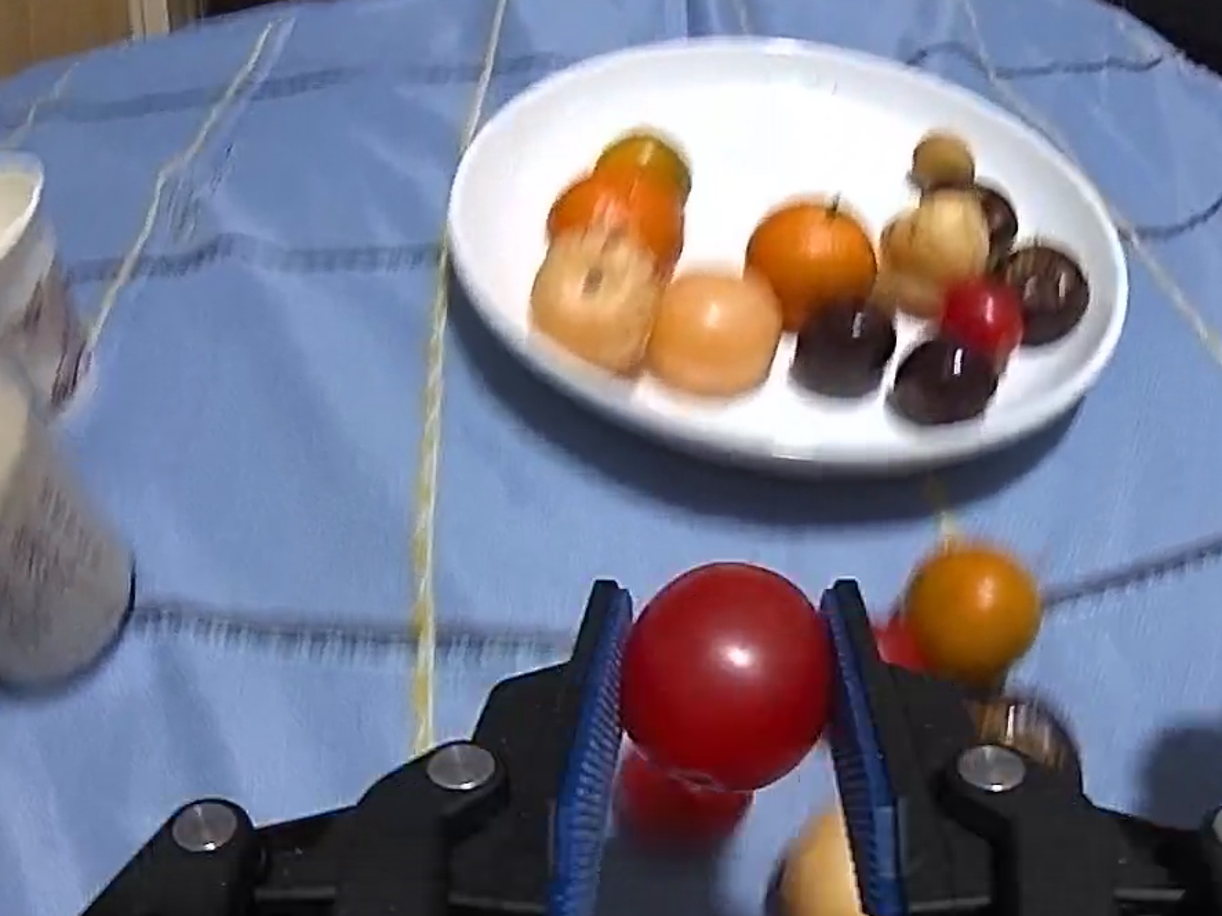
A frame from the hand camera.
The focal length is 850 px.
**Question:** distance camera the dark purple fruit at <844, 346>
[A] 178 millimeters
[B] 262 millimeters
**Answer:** [B] 262 millimeters

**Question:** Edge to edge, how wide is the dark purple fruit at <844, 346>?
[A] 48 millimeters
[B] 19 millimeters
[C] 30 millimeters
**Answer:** [C] 30 millimeters

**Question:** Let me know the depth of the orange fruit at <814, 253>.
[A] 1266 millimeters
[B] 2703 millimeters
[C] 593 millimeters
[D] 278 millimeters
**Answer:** [D] 278 millimeters

